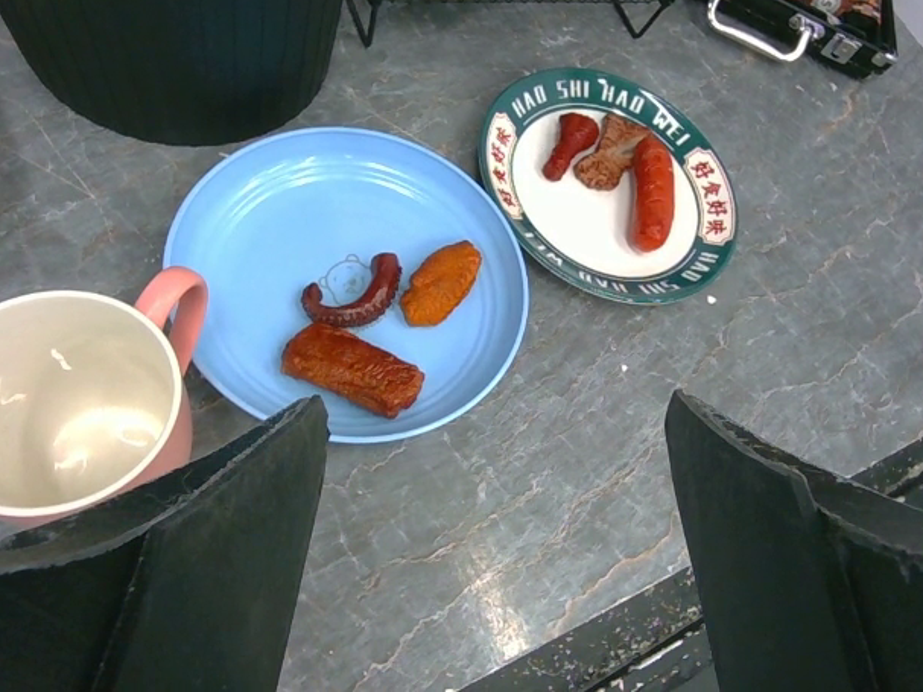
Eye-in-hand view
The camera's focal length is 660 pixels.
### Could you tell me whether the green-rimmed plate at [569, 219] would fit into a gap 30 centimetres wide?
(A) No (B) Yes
(B)

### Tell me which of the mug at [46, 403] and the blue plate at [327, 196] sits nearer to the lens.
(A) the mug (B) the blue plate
(A)

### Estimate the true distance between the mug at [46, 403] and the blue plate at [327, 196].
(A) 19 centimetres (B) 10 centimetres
(A)

